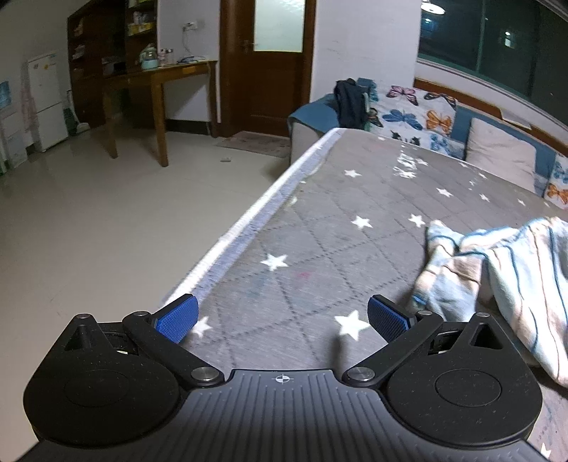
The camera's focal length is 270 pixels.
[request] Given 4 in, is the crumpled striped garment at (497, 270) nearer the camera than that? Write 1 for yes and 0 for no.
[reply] 0
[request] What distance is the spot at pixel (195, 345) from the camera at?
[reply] 6.6 in.
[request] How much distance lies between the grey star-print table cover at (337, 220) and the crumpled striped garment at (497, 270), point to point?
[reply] 6.9 in.
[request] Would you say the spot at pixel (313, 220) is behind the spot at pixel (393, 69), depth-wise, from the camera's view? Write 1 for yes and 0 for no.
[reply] 0
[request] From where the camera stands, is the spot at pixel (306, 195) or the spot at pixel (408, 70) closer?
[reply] The spot at pixel (306, 195).
